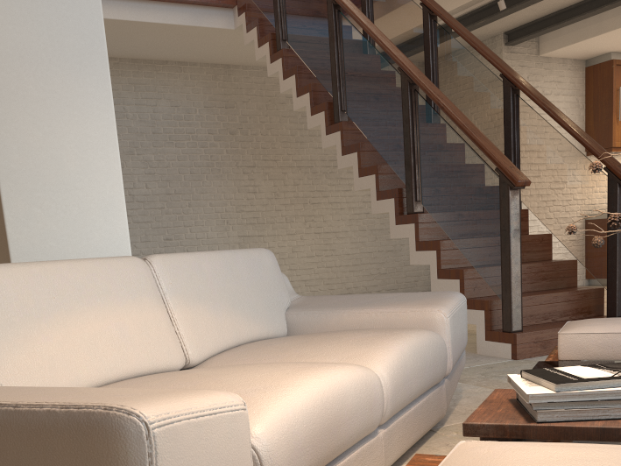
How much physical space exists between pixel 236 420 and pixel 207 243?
8.05 meters

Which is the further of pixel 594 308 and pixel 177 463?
pixel 594 308

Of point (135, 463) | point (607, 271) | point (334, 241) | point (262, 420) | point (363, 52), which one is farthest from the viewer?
point (334, 241)

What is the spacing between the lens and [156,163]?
9.21 meters

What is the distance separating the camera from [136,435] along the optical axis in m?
1.20

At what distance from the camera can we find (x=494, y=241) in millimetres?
4719

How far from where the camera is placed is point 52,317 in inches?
81.2

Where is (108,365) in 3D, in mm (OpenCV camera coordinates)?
(-569, 371, 2160)

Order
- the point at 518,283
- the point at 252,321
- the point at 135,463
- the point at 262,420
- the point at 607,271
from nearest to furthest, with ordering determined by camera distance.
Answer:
1. the point at 135,463
2. the point at 262,420
3. the point at 252,321
4. the point at 518,283
5. the point at 607,271

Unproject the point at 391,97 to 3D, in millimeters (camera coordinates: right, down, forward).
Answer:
(579, -936, 5731)

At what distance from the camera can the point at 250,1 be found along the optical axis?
8147 mm

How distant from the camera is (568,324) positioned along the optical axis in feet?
9.19

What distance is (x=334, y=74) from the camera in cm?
640

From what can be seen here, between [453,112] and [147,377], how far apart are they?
336cm

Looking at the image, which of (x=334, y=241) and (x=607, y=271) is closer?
(x=607, y=271)

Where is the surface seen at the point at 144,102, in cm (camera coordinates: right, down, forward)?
(-183, -139, 920)

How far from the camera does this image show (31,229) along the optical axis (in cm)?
302

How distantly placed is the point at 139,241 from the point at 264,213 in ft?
5.17

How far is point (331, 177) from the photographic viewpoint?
10184 mm

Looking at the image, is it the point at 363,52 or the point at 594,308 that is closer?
the point at 594,308

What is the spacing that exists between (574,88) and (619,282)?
5607mm

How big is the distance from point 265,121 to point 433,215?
16.0ft

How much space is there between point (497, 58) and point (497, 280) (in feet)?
6.86
